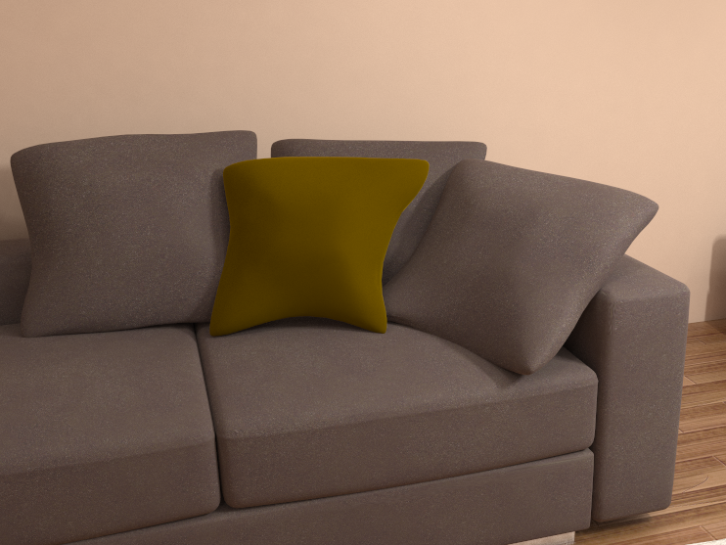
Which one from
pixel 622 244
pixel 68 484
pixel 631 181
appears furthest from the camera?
pixel 631 181

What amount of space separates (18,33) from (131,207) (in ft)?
2.92

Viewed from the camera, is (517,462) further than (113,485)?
Yes

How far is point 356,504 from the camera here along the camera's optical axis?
2.23 m

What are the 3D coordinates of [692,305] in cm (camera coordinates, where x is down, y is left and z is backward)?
(16, -156, -407)

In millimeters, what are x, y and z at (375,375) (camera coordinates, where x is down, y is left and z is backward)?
(272, -33, -2287)

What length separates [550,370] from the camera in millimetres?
2316

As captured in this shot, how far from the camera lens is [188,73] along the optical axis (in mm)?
3227

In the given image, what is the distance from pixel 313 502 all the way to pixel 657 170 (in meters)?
2.40

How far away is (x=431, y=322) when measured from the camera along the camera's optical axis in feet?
8.20

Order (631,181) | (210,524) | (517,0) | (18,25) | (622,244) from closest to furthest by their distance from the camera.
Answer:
(210,524) → (622,244) → (18,25) → (517,0) → (631,181)

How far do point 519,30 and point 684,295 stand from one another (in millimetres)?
1588

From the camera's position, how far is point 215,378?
92.1 inches

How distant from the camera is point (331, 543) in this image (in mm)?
2242

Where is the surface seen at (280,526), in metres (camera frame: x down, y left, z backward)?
(0.65, 0.21, -2.19)

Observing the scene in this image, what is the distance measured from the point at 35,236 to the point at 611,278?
1.74m

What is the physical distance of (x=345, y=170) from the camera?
265cm

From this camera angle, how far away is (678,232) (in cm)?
394

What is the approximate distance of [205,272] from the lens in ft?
8.79

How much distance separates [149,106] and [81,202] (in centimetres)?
70

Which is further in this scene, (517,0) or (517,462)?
(517,0)

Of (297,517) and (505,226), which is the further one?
(505,226)

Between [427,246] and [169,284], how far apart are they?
79cm
